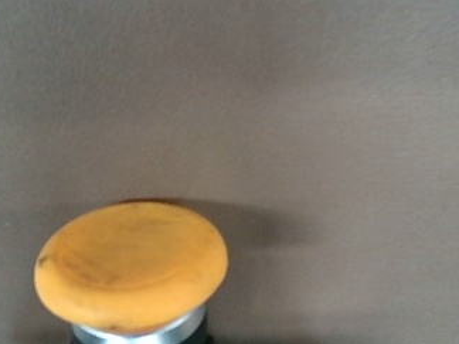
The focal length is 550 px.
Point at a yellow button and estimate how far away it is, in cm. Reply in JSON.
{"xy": [132, 265], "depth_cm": 10.7}
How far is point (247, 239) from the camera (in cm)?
13.1
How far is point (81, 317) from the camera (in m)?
0.10
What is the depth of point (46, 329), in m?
0.15
